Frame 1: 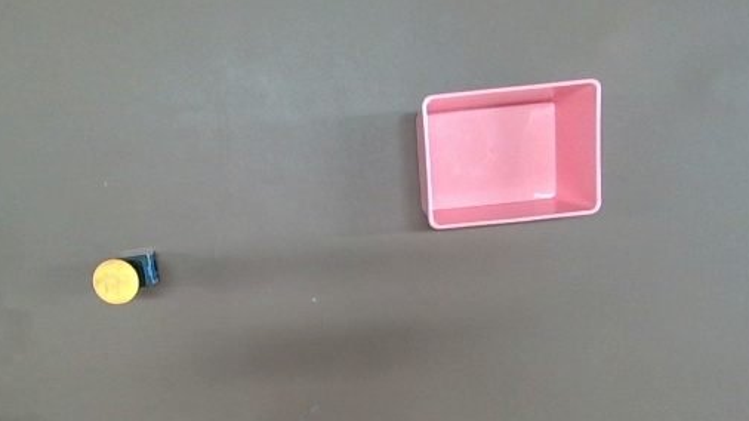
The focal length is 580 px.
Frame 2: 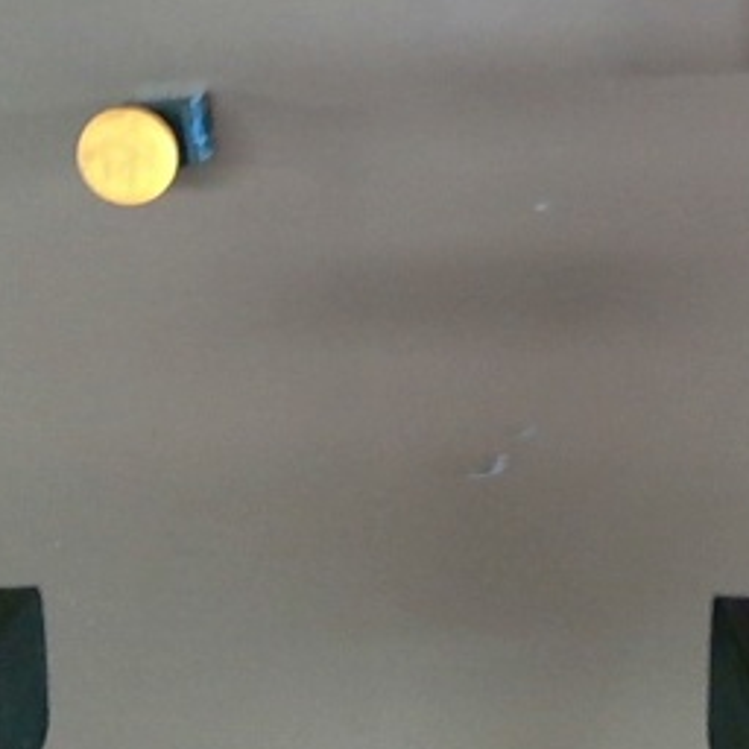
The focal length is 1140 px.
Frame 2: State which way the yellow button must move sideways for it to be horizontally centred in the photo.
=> right
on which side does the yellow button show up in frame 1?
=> left
